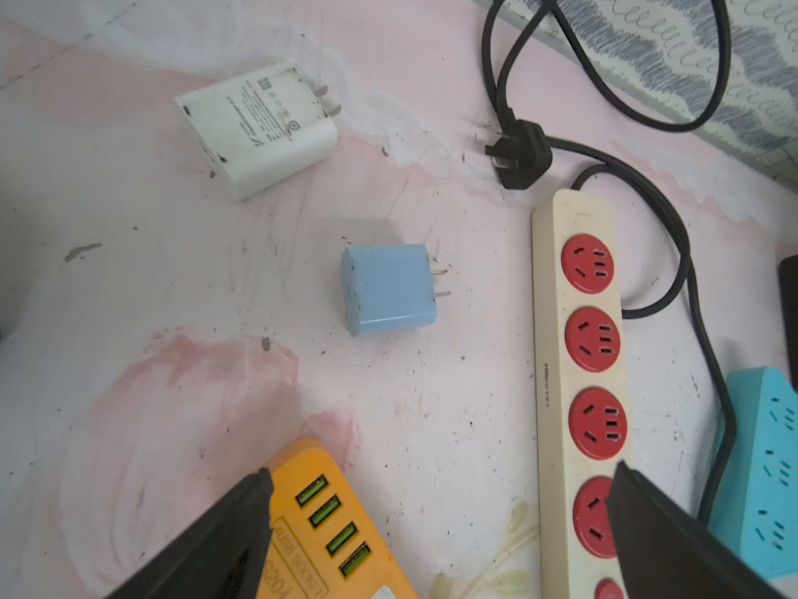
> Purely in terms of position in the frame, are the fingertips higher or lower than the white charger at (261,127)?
Lower.
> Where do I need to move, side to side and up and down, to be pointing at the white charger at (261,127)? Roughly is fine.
0.08 m to the left, then 0.08 m up.
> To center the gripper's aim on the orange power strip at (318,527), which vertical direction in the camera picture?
Down.
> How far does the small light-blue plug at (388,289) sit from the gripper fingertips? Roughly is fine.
0.10 m.
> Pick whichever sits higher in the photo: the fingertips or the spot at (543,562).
The fingertips.
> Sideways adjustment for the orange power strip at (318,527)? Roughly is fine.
0.05 m to the left.
